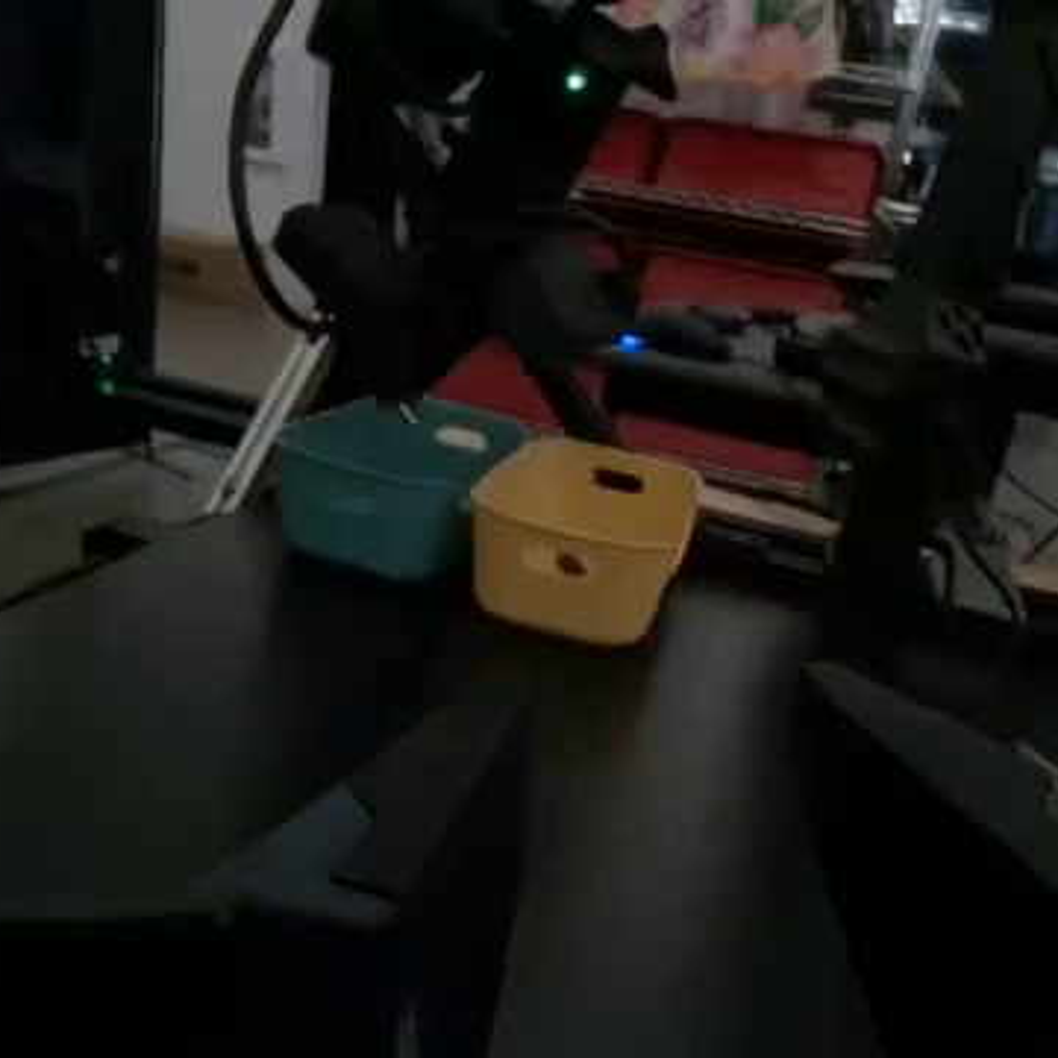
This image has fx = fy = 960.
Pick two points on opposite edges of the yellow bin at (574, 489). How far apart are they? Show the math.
True size ≈ 9.8 cm
Edges: (474, 516), (677, 563)
Size in the image = √((677 − 474)² + (563 − 516)²) = 208 px
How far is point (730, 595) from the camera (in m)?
0.55
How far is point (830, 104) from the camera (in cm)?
226.8
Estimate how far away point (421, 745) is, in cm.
8.2
